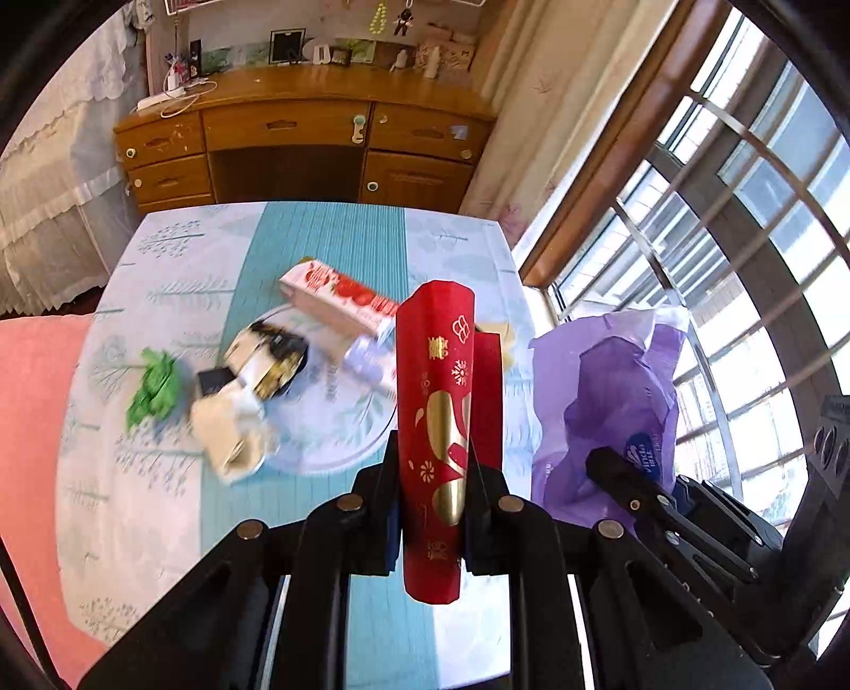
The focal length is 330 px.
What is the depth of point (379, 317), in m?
0.34
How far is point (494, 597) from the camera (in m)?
0.27
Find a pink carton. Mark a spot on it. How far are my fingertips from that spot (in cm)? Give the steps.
Where the fingertips would meet: at (423, 444), depth ~ 13.1 cm
Pink carton: at (320, 291), depth ~ 34.0 cm
Forward = object depth - fingertip depth = 34.0 - 13.1 = 20.9 cm
Right of the fingertips ~ -11.3 cm
Down from the fingertips ~ -10.9 cm
Distance = sqrt(forward**2 + right**2 + down**2) = sqrt(20.9**2 + (-11.3)**2 + (-10.9)**2) = 26.1 cm
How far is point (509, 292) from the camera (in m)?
0.46
